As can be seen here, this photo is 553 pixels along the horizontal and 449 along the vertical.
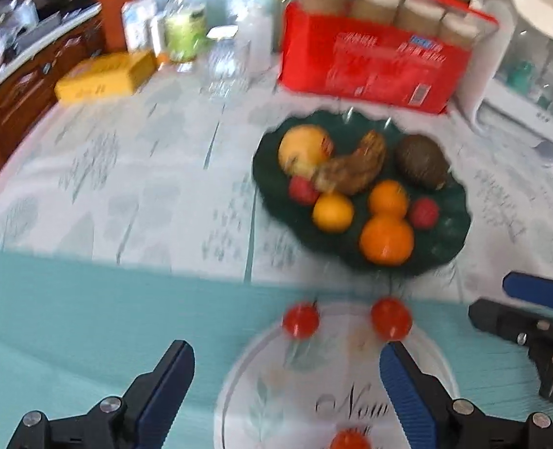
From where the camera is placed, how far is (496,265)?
0.272 meters

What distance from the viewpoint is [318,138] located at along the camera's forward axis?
288mm

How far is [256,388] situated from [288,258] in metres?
0.116

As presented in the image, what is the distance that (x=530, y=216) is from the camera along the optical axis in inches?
12.89

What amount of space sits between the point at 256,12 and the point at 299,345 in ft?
1.598

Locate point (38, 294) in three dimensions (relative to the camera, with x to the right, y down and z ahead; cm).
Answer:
(-24.4, 6.0, 22.7)

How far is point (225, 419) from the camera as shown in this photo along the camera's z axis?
18.0 cm

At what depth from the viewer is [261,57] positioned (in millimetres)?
460

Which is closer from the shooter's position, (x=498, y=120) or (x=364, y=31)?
(x=364, y=31)

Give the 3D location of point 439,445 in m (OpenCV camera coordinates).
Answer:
(0.043, 0.056, 0.053)

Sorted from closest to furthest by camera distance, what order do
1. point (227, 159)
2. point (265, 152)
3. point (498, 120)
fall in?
point (265, 152) → point (227, 159) → point (498, 120)

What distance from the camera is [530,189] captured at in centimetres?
36.4

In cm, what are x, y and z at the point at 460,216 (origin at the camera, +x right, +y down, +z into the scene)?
(19.8, -1.5, 28.1)

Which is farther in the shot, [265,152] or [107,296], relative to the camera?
[265,152]

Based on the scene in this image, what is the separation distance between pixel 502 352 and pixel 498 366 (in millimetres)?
17

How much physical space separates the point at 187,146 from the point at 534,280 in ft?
1.219

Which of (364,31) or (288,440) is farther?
(364,31)

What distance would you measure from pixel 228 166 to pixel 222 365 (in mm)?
214

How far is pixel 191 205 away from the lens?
0.295 m

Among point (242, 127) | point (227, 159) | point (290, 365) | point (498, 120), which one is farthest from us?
point (498, 120)

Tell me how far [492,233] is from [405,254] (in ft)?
0.558

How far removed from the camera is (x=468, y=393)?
0.627ft

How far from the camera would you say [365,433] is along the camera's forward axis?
0.578ft
